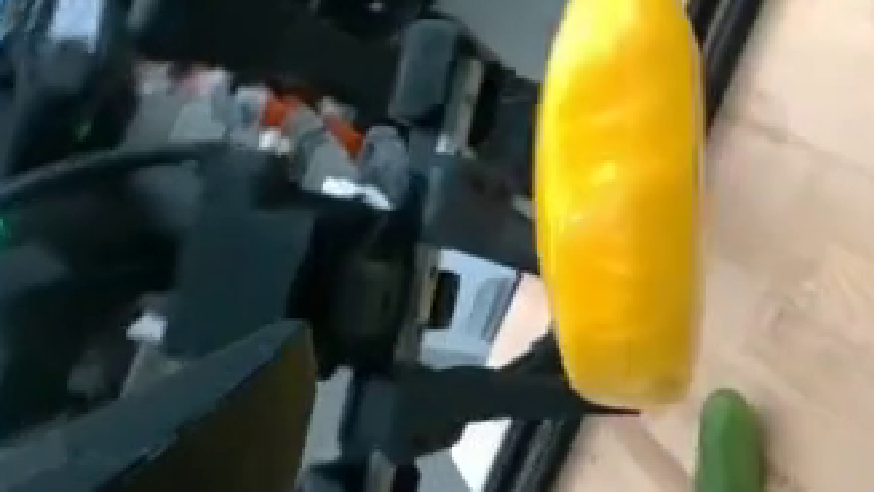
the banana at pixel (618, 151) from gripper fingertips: 6 centimetres
